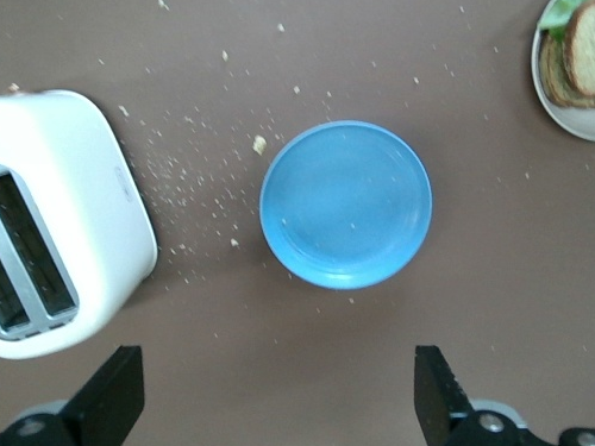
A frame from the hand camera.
* **the white toaster at <27, 221> lateral side vs the fingertips:** left
* **gripper advance to level with the white toaster at <27, 221>:** 8.8 inches
* **the white toaster at <27, 221> vertical alignment error from the gripper axis, hand camera:** 0.3 inches up
